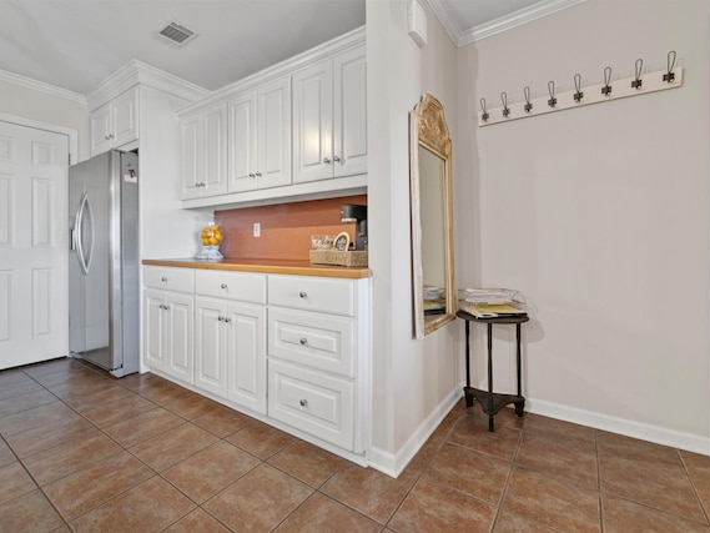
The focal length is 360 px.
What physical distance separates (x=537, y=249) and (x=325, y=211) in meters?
1.45

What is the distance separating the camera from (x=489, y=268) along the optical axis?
2.35 m

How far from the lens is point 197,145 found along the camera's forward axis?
9.93ft

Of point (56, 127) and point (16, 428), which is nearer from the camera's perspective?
point (16, 428)

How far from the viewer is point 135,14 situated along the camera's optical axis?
228 centimetres

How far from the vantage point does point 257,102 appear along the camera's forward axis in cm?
256

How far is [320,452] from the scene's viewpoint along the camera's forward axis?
6.04 ft

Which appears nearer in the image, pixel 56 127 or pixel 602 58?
pixel 602 58

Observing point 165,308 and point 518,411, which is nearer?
point 518,411

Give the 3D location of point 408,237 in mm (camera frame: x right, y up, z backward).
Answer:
(270, 144, -1807)

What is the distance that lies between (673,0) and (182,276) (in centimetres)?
323

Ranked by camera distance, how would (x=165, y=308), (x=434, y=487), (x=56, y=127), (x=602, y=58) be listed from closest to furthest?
(x=434, y=487) < (x=602, y=58) < (x=165, y=308) < (x=56, y=127)

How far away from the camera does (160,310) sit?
2795 millimetres

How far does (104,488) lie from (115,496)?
0.30ft

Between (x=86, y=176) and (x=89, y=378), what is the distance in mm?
1673

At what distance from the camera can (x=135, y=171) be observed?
2.92 metres

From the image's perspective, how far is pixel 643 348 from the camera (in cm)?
192

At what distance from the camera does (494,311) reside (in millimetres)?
2044

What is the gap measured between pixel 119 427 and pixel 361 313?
161 cm

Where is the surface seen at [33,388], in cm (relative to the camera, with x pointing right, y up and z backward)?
(-237, -90, -268)

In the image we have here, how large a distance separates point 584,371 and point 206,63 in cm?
342

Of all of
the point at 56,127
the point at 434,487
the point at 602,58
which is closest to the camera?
the point at 434,487

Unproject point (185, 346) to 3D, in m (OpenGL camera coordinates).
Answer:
(-1.20, -0.57, -2.57)
